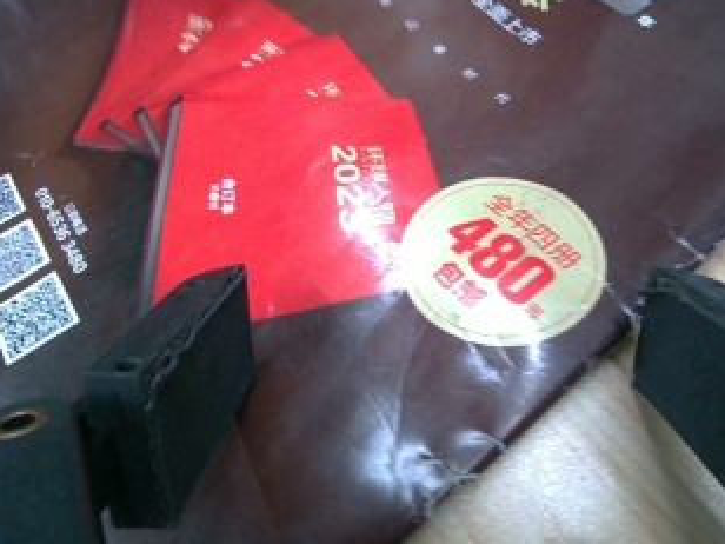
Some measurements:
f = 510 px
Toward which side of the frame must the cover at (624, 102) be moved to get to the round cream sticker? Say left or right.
Left.
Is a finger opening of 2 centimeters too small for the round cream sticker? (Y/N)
Y.
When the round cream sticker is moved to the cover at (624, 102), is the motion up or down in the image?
Up.
